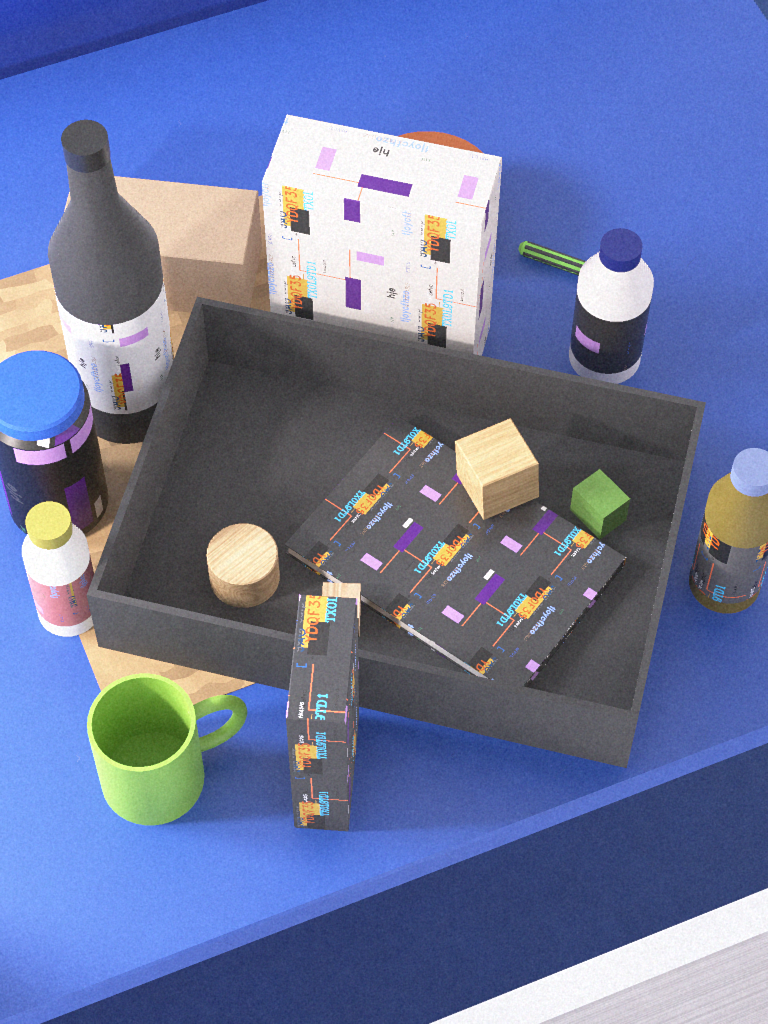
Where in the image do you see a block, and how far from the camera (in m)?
(600,504), 1.594 m

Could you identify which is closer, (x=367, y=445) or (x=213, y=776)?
(x=213, y=776)

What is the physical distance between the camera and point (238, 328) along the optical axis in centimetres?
164.9

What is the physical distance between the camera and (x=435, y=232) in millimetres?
1529

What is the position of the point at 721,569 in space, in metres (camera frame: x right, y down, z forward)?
(0.234, 0.040, 1.539)

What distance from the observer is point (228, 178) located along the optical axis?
179.4cm

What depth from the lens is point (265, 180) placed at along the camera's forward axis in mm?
1531

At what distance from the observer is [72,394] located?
1.503 m

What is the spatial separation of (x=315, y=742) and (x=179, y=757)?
10.5cm

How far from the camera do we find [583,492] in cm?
160.0

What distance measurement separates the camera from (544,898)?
8.077ft

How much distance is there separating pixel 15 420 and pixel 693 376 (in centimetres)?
52.6

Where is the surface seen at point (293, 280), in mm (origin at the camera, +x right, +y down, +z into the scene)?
(-66, -169, 1618)

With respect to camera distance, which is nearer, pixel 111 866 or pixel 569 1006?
pixel 569 1006

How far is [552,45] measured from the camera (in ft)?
6.136

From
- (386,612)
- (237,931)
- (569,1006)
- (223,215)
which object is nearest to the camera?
(569,1006)

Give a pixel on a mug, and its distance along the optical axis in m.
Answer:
(149, 737), 1.531 m

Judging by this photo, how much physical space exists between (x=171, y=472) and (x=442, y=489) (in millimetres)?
201

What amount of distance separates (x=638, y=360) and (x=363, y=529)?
258 mm
